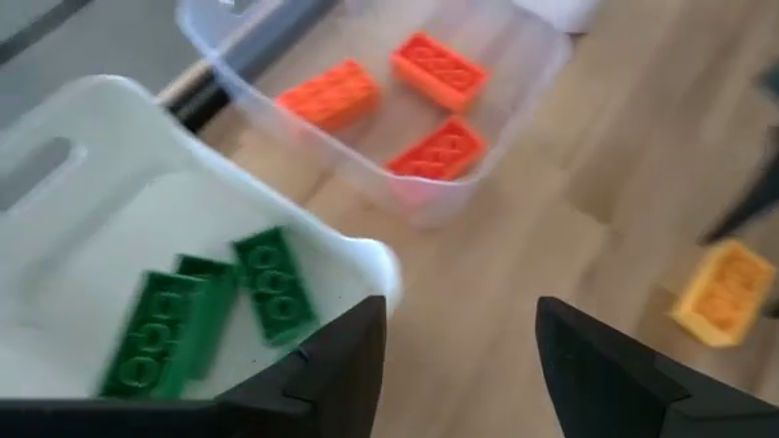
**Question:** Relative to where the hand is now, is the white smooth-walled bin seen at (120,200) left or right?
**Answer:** left

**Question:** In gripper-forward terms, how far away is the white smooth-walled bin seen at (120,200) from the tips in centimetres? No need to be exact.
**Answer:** 17 cm

